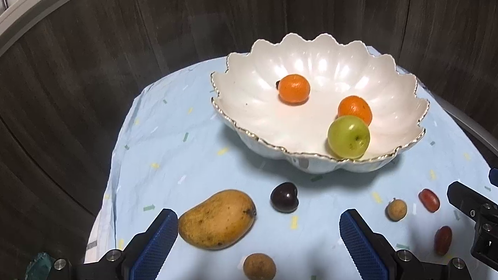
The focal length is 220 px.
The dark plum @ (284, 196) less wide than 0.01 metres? no
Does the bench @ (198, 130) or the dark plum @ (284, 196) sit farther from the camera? The more distant is the bench.
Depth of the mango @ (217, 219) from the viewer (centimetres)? About 17.5 centimetres from the camera.
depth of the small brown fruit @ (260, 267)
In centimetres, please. It's about 15.5 centimetres away.
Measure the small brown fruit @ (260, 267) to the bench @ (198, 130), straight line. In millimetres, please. I get 203 millimetres.
